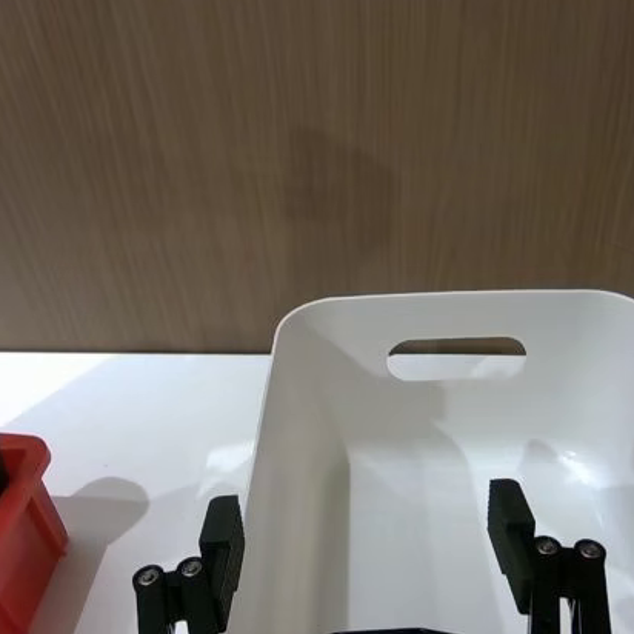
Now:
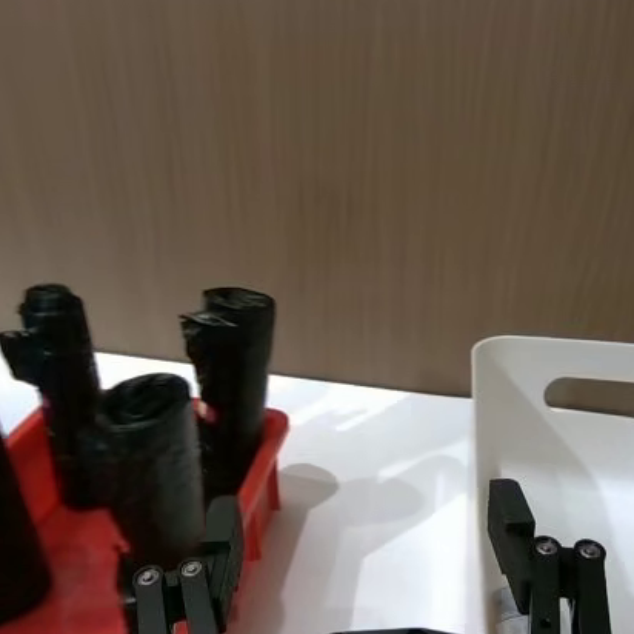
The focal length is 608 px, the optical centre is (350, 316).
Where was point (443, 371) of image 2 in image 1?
hidden
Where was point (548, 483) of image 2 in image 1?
[408, 465]
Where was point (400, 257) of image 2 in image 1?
[204, 196]
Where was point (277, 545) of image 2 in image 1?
[59, 607]
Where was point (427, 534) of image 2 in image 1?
hidden
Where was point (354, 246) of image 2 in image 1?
[142, 188]
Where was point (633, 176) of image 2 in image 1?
[479, 62]
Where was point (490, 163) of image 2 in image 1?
[293, 60]
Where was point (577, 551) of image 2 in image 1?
on the gripper
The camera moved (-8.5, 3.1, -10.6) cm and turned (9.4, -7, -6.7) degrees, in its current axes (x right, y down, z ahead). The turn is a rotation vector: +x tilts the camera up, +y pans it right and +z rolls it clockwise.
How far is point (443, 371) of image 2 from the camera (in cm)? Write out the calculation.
Match in image 1: hidden, so can't triangulate
Depth by eye ≈ 56.7 cm
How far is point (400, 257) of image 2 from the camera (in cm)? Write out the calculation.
Match in image 1: (204, 196)
Lens distortion: small
With the camera's turn undone = (204, 196) rotated by (-9.4, 7, 6.7) degrees = (291, 287)
Disparity in x = 291 − 400 = -109 px
Pixels from centre = 291 − 350 = -59 px
Depth = (focal length × move right − pixels from centre × move ahead) / disparity = (608 × (-8.5) − (-59) × (-10.6)) / (-109) = (-5168 − 625.4) / (-109) = -5793.4 / (-109) = 53.2 cm
